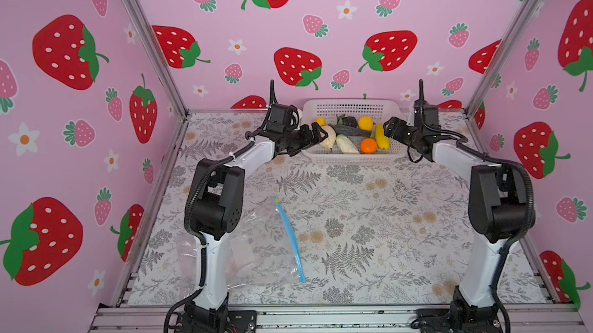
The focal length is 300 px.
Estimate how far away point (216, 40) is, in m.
1.033
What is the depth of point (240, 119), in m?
1.217
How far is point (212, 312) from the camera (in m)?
0.643
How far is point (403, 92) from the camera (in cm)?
121.5
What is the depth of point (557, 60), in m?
0.832
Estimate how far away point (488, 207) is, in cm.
54.4
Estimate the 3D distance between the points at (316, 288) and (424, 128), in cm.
52.2
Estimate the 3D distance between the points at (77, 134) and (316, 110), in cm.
72.6
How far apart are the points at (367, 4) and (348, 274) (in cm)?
81.0
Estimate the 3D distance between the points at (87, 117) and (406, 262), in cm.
92.3
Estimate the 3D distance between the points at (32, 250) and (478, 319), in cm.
93.4
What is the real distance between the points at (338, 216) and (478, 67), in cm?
75.9
